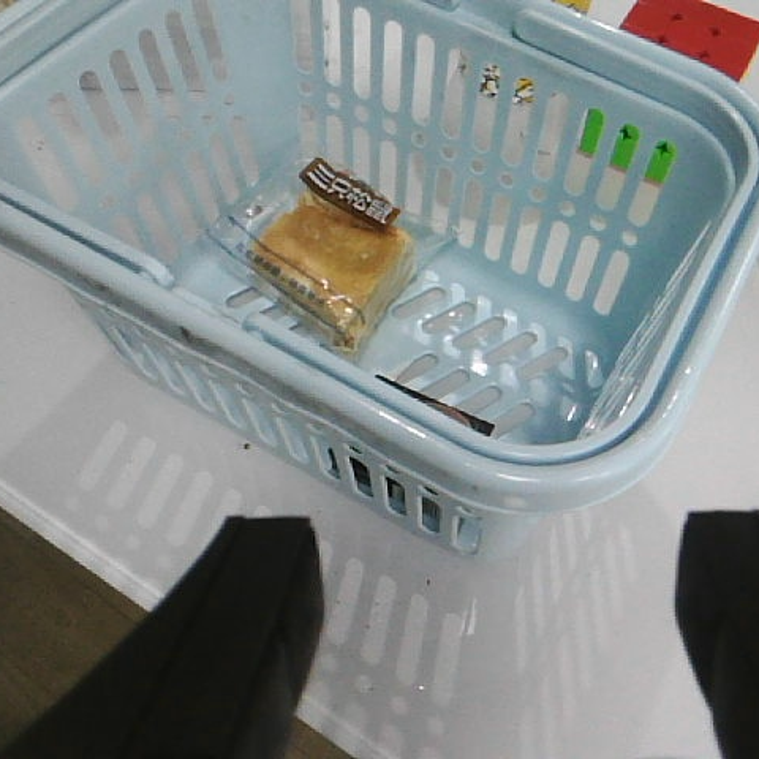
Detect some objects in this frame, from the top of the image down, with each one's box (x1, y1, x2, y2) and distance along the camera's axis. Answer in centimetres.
1. green object: [579, 109, 677, 183]; 38.1 cm
2. packaged brown pastry: [250, 193, 416, 351]; 44.1 cm
3. black object: [376, 375, 495, 436]; 41.8 cm

